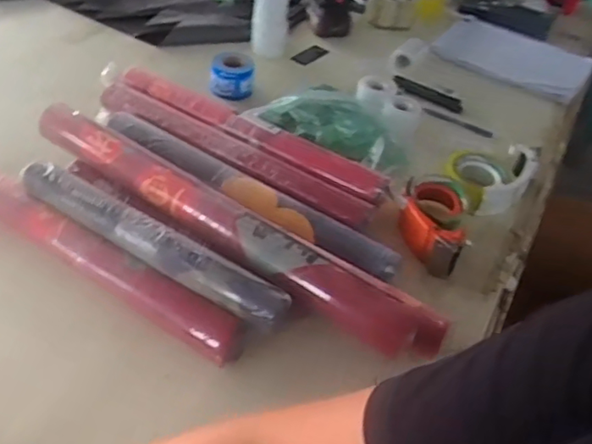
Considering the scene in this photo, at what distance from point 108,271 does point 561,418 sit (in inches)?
22.07

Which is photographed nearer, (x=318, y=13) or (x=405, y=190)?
(x=405, y=190)

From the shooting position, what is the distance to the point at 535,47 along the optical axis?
134.9cm

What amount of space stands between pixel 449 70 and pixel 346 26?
10.15 inches

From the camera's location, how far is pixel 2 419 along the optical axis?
2.145ft

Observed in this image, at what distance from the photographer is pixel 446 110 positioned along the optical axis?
114.9 centimetres

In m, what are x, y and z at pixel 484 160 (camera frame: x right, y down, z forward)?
(0.297, -0.097, 0.957)

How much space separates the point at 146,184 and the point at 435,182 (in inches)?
16.69

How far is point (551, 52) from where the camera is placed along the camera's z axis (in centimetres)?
135.0

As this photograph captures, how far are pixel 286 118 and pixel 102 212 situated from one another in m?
0.402

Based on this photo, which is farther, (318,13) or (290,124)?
(318,13)

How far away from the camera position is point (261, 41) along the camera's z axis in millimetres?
1242

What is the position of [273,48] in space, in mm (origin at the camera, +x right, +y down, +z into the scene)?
(-49, -367, 1259)

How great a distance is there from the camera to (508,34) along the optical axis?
1.372m

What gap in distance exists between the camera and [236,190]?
84.1 cm

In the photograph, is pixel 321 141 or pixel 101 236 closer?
pixel 101 236

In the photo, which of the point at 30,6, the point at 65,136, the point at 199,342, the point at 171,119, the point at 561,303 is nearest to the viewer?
the point at 561,303

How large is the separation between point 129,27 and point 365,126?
586 millimetres

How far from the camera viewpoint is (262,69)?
1.215m

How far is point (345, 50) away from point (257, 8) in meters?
0.231

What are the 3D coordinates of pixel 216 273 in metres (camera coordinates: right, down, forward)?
(-0.090, 0.058, 0.666)

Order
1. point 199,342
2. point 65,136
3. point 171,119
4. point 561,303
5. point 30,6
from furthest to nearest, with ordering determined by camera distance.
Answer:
point 30,6
point 171,119
point 65,136
point 199,342
point 561,303

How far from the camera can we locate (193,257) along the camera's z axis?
0.672 metres
